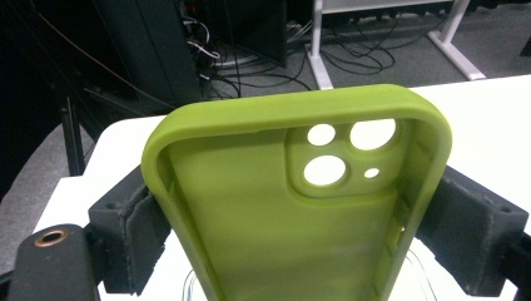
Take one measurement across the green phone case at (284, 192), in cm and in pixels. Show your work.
Actual size ~ 7.4 cm
Edges: (152, 192), (433, 192)
Size in the image = 433 - 152 = 281 px
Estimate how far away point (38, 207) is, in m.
1.010
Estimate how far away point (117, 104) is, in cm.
103.0
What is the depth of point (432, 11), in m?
1.759
